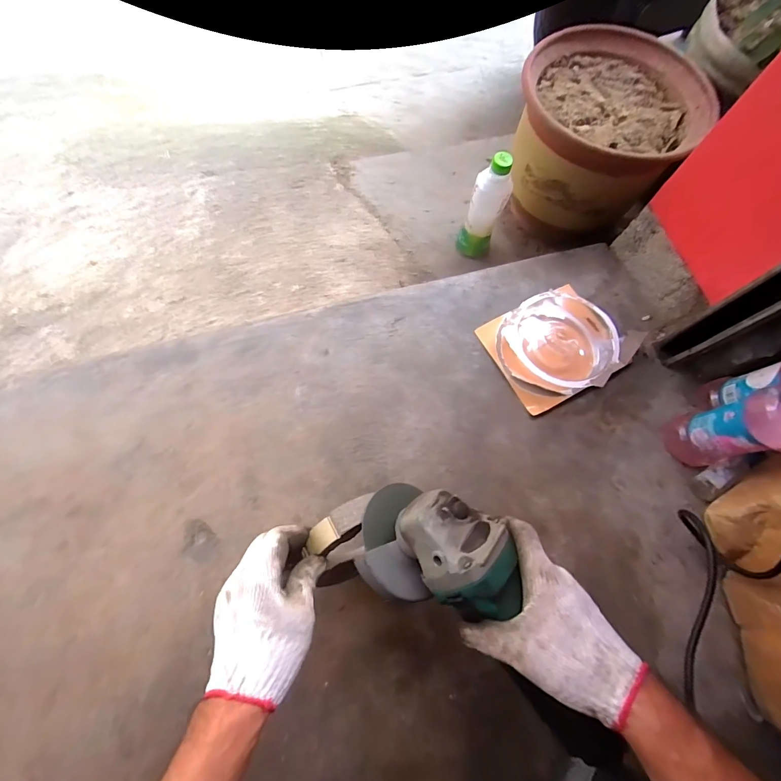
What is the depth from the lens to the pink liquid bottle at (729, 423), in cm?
46.5
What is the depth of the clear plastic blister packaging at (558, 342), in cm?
57.0
